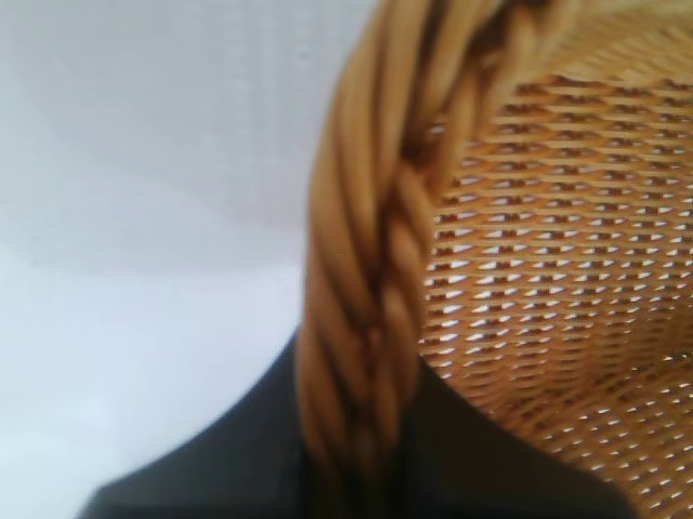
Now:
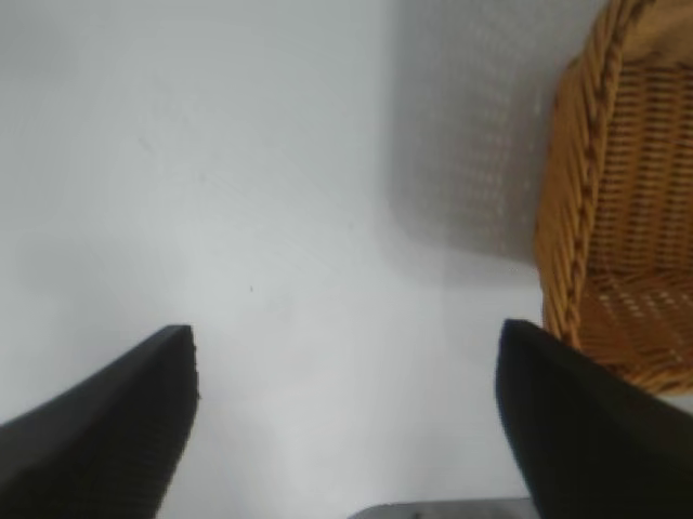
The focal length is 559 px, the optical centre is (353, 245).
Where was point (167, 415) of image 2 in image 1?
on the gripper
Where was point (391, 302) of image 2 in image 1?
[70, 372]
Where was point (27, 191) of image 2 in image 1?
out of view
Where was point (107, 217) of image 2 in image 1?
out of view
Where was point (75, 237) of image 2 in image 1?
out of view
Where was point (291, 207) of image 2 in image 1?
out of view
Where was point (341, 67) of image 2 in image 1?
[73, 29]
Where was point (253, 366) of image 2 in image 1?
out of view
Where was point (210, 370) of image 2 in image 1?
out of view
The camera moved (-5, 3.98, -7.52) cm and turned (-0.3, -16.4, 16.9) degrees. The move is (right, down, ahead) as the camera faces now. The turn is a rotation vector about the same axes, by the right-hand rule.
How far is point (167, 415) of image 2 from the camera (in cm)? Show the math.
Match in image 1: it moves with the camera, so can't triangulate
Depth by eye ≈ 10.6 cm
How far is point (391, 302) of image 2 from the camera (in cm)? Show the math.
Match in image 1: (70, 372)
Lens distortion: small
Without the rotation = (70, 372) rotated by (0.3, 16.4, -16.9) degrees = (291, 406)
Parallax in y = 406 − 302 = 104 px
Pixels from centre = 406 − 245 = 161 px
Depth = (focal length × move down − pixels from centre × move ahead) / parallax = (559 × 3.98 − 161 × (-7.52)) / 104 = (2224.82 − (-1210.72)) / 104 = 3435.54 / 104 = 33.0 cm
